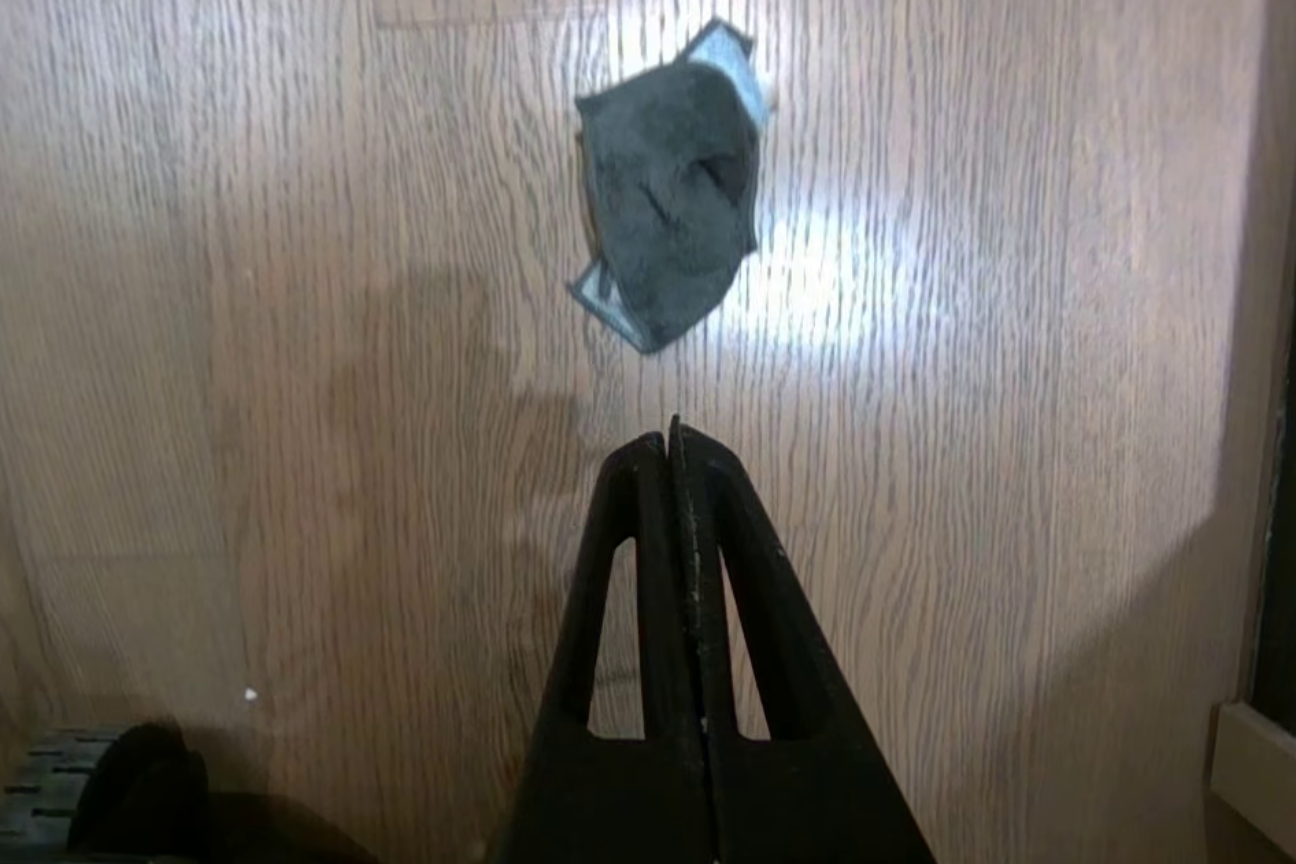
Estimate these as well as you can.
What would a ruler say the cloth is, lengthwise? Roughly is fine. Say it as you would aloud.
fifteen centimetres
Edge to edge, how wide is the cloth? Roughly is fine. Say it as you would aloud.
ten centimetres
